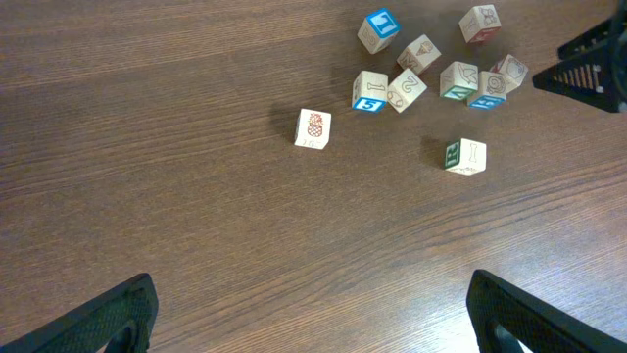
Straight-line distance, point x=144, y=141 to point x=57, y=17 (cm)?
15.9
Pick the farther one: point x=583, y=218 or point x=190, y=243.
point x=583, y=218
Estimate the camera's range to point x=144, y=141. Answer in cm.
31.0
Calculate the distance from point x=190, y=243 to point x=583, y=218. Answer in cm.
45.1
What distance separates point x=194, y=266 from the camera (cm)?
29.5
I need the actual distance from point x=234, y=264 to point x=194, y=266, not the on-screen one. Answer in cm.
3.7
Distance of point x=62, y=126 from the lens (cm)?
29.9
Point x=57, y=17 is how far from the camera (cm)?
31.9
